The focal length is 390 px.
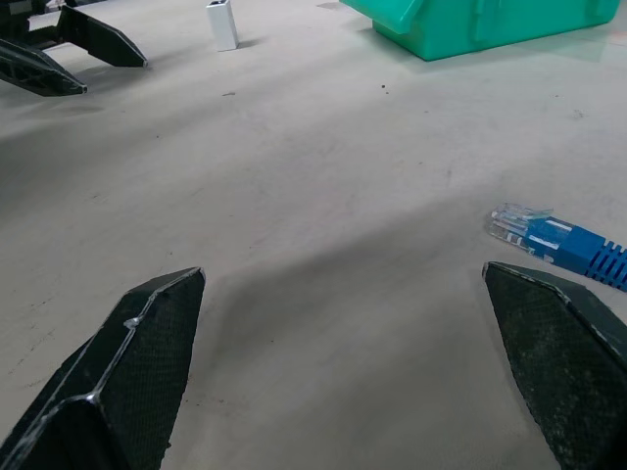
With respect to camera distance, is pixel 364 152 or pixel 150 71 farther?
pixel 150 71

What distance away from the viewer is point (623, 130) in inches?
6.05

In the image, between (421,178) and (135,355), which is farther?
(421,178)

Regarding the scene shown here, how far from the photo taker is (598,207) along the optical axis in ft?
0.409

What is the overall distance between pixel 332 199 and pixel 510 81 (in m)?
0.129

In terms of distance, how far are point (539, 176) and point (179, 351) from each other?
0.438 ft

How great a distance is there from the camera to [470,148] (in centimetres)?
15.7

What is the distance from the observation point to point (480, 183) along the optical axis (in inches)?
5.51

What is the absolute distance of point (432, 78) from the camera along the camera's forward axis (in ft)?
0.698

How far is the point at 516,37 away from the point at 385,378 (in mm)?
235

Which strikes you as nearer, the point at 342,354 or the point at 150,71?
the point at 342,354

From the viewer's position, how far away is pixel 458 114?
18.0 centimetres

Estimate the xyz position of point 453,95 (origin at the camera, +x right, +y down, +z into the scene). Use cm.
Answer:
(7.4, -7.1, 19.5)

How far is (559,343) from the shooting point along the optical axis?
70 millimetres

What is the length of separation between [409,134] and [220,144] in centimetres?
8.9

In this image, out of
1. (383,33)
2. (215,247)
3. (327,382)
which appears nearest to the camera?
(327,382)

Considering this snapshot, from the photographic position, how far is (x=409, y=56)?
0.244 metres

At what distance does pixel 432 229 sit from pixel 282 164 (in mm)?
71

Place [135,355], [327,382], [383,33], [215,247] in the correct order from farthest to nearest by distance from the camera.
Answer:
[383,33], [215,247], [327,382], [135,355]

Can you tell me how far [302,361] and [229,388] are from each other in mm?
19

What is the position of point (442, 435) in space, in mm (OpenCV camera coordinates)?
(28, 42, 81)

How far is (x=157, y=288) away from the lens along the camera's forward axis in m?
0.078

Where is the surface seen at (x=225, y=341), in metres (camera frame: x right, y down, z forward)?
(-0.022, 0.029, 0.104)
